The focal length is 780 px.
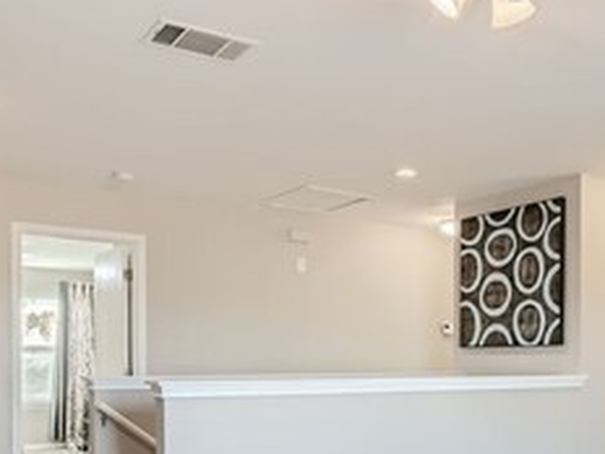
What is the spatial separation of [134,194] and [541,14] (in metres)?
3.63

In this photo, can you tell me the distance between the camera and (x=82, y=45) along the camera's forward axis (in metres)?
3.30

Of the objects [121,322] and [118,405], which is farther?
[121,322]

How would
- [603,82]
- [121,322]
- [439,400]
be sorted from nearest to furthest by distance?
[603,82] < [439,400] < [121,322]

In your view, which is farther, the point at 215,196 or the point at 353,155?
the point at 215,196

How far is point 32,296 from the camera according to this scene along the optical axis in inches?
403

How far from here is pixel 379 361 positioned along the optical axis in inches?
264

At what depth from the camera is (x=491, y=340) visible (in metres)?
5.59

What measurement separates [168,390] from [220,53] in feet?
4.65

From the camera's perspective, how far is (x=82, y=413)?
968cm

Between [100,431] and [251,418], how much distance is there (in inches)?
46.2

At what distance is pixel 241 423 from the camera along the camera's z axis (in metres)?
3.55

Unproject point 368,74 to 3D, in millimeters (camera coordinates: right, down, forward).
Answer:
(301, -633, 3494)

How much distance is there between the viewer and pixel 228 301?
6050mm

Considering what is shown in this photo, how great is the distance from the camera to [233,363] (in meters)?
5.97

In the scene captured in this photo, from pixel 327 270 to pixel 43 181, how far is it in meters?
2.28

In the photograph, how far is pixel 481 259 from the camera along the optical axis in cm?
582

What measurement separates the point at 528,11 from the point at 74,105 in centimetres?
244

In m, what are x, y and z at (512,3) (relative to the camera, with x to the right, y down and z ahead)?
(0.59, -0.61, 2.25)

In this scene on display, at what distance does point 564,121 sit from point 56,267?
24.7ft

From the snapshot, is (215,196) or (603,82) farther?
(215,196)

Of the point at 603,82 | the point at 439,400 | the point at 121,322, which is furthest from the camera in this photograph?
the point at 121,322

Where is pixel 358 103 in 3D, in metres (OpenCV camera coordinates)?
(0.28, -0.57, 3.88)
